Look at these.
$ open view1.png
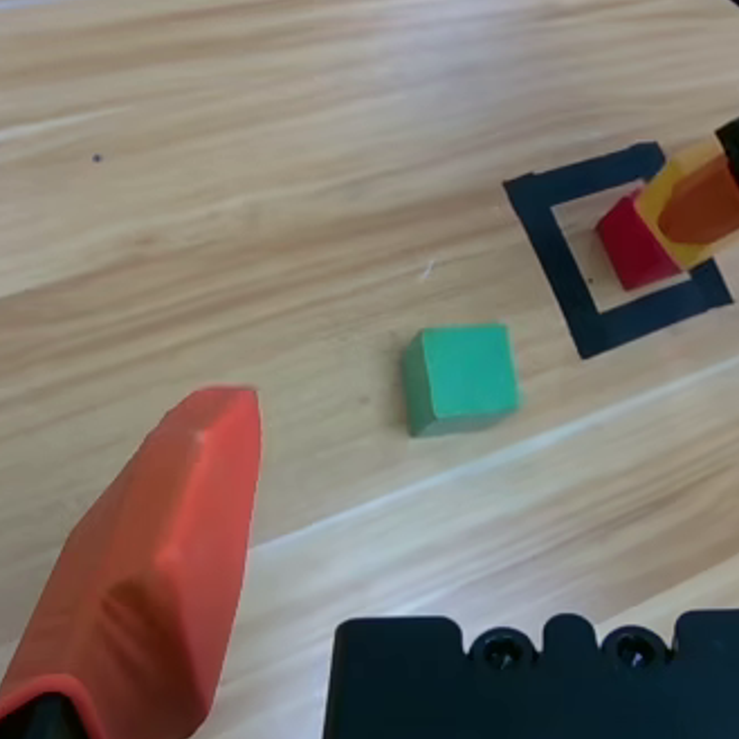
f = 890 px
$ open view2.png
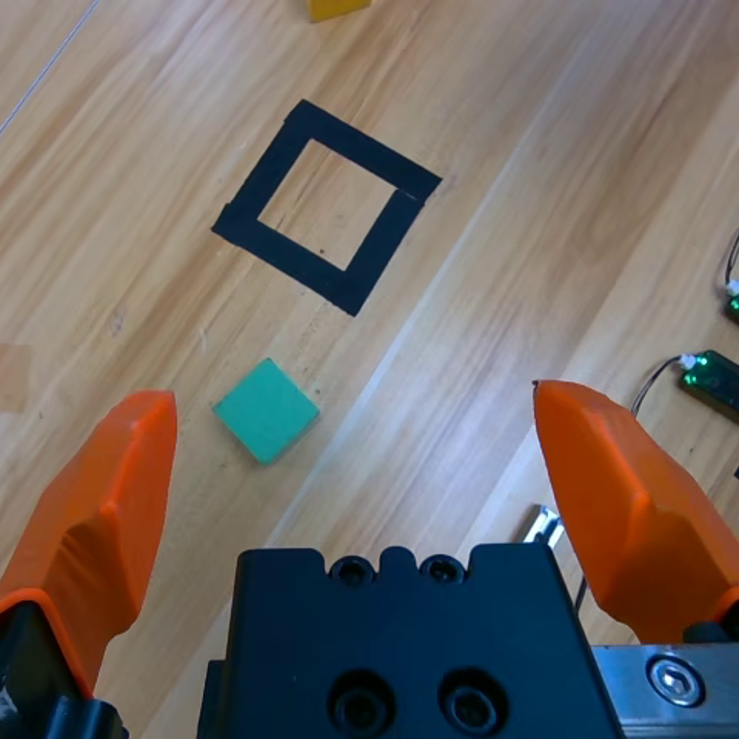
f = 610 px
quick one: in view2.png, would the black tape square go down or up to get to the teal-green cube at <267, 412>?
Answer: Down.
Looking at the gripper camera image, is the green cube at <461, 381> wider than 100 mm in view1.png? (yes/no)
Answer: No.
